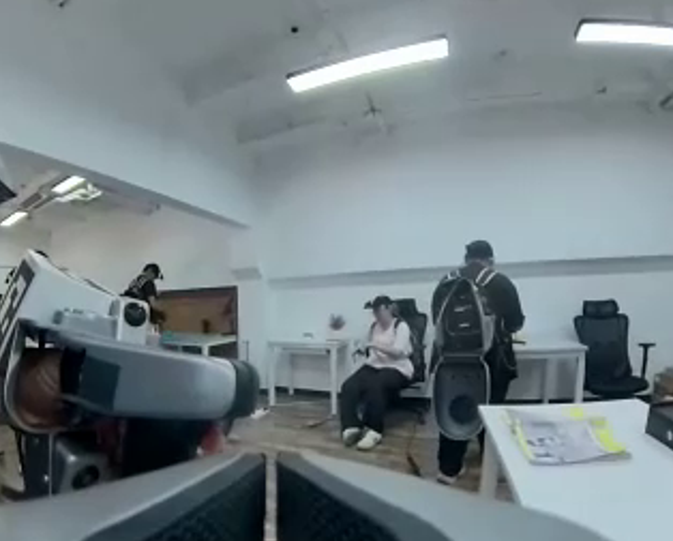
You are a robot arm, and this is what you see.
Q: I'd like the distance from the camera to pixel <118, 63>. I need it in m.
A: It's roughly 2.09 m from the lens.
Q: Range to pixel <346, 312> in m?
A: Approximately 3.60 m.
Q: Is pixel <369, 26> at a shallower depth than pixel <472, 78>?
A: yes
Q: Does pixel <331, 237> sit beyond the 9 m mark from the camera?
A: no
